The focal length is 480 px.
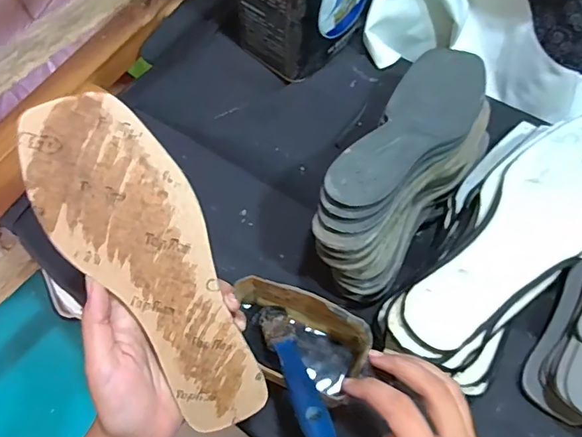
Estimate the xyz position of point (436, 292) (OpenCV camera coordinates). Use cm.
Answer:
(12.0, 6.1, 40.9)

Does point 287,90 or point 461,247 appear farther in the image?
point 287,90

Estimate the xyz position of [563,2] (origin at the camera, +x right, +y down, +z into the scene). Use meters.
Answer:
(0.295, -0.235, 0.550)

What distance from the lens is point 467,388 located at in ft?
1.37

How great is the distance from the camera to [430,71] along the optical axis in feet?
1.68

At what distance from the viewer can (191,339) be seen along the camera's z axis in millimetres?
295

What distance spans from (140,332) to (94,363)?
0.03m

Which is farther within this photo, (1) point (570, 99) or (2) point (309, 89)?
(1) point (570, 99)

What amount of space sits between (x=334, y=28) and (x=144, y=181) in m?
0.38

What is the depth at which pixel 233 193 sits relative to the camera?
0.53 meters

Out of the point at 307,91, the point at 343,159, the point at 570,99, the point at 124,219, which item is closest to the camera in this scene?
the point at 124,219

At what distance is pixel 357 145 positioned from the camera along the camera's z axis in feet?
1.37

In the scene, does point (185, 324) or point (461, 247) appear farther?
point (461, 247)

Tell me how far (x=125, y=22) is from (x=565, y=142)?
1.784 ft

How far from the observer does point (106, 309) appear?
276 mm

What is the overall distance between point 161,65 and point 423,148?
14.44 inches

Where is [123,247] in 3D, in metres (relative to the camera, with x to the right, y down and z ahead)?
(-0.100, 0.017, 0.275)

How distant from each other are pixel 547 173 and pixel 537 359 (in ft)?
0.55

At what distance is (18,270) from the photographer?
51.0 cm

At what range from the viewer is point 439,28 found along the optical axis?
642 millimetres

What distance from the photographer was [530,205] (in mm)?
444

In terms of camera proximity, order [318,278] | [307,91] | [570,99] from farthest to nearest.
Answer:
1. [570,99]
2. [307,91]
3. [318,278]

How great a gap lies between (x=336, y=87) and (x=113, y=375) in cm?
43.9
